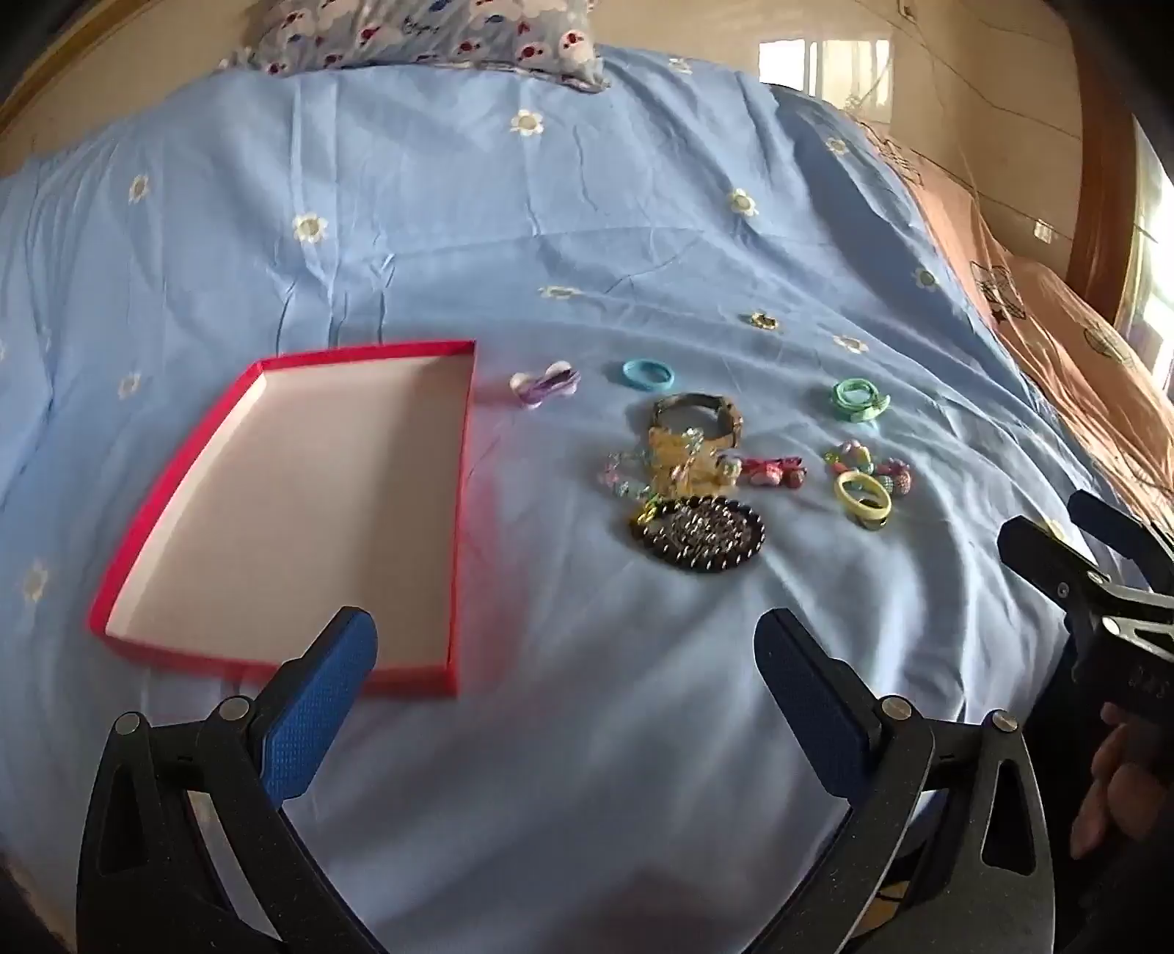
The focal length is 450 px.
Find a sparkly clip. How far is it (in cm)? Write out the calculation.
Pixel: (560, 379)
Edge pixels: (514, 394), (580, 374)
Span in pixels = √((580 - 514)² + (394 - 374)²) = 69 px
Actual span ≈ 6.0 cm
Depth = focal length × actual span / span in pixels = 450 × 6.0 / 69 = 39.1 cm
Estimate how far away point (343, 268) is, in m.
0.473
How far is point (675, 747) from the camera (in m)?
0.151
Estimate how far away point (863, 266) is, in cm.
54.0
